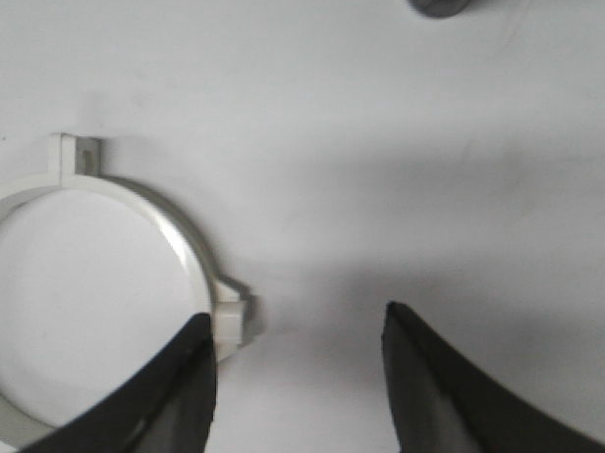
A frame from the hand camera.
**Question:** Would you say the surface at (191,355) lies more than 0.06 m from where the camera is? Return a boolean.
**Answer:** true

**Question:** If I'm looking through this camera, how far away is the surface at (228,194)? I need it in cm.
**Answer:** ~20.4 cm

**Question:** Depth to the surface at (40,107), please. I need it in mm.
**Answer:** ~207 mm

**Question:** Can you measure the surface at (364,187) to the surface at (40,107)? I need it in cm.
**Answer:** ~14.3 cm

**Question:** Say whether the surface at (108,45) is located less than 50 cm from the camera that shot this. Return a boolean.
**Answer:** true

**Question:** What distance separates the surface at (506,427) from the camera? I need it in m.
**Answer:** ~0.067 m

